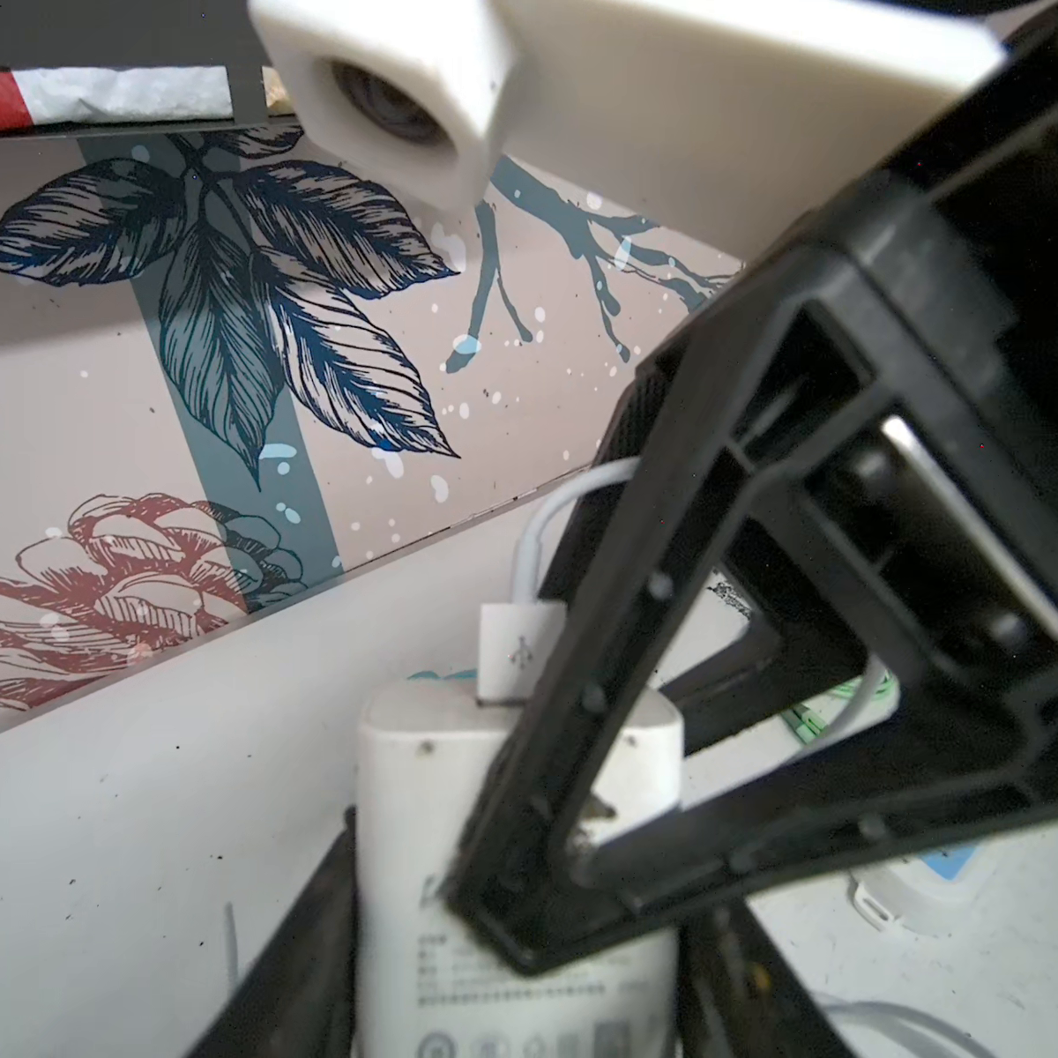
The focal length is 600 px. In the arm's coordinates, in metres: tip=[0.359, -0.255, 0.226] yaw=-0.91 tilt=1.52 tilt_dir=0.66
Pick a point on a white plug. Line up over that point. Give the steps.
White plug: pixel (516, 650)
Going straight down, the gripper lands at: (515, 853)
Offset right in the picture ≈ 0.002 m
Offset up in the picture ≈ 0.009 m
Picture right, in the arm's axes = (cos(yaw), sin(yaw)) = (cos(-0.91), sin(-0.91)) = (0.614, -0.790)
Picture up, in the arm's axes = (-sin(yaw), cos(yaw)) = (0.790, 0.614)
Move = offset right · picture right + offset up · picture up = 0.002 · (0.614, -0.790) + 0.009 · (0.790, 0.614) = (0.008, 0.004) m
Goal = tip + move = (0.359, -0.255) + (0.008, 0.004) = (0.367, -0.251) m
Length of the move = √(0.008² + 0.004²) = 0.009 m
Lined up already (within 0.02 m)? 0.009 < 0.02, so yes
